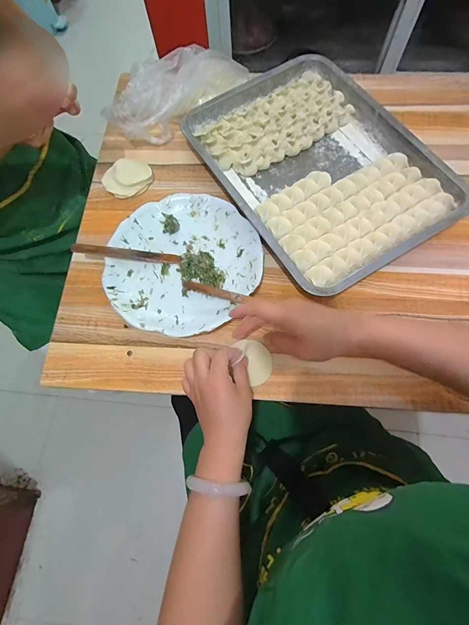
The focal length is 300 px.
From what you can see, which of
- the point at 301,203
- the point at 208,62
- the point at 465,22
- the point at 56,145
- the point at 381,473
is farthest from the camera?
the point at 465,22

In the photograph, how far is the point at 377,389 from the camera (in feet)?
1.260

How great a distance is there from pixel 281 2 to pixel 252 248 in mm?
935

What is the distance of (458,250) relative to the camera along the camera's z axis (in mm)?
442

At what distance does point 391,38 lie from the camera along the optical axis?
0.753m

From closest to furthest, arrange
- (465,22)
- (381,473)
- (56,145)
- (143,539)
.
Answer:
(381,473)
(56,145)
(465,22)
(143,539)

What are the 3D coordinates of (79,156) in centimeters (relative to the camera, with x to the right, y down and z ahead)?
(-31.3, -31.5, 61.5)

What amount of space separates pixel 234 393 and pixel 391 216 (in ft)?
1.102

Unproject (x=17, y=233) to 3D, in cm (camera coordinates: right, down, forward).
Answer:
(-38.5, -14.0, 54.0)

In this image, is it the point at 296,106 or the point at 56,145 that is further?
the point at 56,145

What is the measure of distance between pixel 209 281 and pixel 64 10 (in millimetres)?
2599

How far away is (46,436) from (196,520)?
951 mm

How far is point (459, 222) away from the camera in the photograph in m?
0.460

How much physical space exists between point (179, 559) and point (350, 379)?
27.0cm

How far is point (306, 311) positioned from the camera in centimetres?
31.1

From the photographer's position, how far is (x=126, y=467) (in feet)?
3.660

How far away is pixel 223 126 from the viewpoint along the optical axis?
20.21 inches

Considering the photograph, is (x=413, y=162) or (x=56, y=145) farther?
(x=56, y=145)

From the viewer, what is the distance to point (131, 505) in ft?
3.561

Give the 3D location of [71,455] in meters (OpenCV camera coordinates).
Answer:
(-0.555, 0.488, 1.036)

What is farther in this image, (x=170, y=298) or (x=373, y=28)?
(x=373, y=28)

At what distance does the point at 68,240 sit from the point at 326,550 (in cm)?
61.8

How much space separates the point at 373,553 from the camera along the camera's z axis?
199 mm
